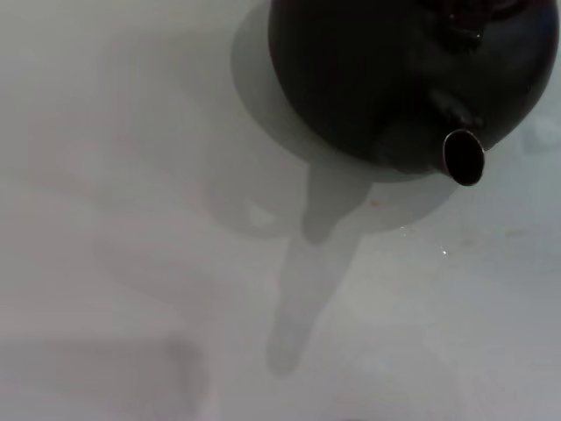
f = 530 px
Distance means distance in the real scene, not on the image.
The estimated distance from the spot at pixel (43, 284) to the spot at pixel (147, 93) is 10.8 centimeters.
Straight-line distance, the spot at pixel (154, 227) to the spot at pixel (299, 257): 6.5 centimeters.
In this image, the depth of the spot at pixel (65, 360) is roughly 20.4 centimeters.
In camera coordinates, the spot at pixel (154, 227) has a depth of 23.5 centimeters.
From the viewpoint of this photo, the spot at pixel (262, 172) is 25.7 centimeters away.
